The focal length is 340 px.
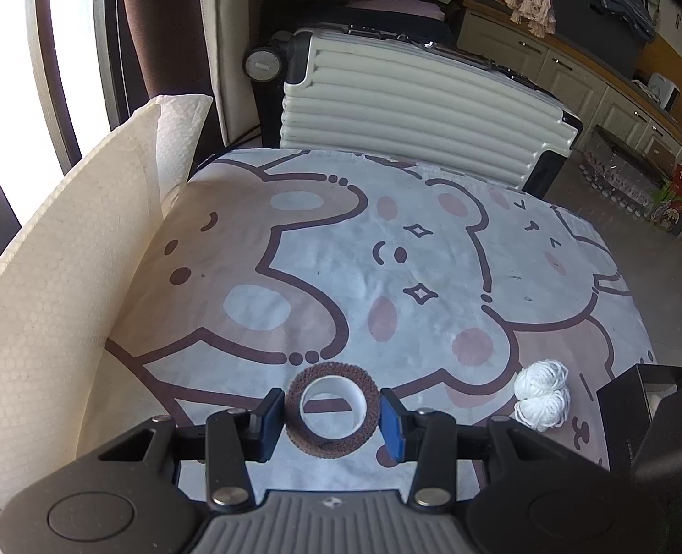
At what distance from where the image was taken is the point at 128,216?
0.929 feet

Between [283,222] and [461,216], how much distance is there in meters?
0.248

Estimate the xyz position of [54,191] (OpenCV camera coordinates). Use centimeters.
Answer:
(-21.5, -7.3, 18.5)

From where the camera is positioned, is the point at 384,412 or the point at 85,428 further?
the point at 85,428

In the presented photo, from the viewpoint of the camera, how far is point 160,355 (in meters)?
0.273

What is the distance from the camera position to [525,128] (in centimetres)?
45.5

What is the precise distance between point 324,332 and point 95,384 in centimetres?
22.9

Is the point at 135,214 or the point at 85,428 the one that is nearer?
the point at 85,428

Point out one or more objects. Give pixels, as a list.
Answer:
- tape ring (330, 411)

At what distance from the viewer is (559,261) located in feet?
1.455

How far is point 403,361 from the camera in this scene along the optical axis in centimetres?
29.8

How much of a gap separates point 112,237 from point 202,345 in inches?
5.21

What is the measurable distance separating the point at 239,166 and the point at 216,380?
0.322 metres

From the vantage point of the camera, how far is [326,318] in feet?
1.041

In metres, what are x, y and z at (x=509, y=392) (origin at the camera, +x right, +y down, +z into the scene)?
(0.166, 0.108, 0.289)

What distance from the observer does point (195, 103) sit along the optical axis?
33.2 cm

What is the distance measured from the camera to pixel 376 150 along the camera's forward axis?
20.20 inches

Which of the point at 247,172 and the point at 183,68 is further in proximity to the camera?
the point at 247,172
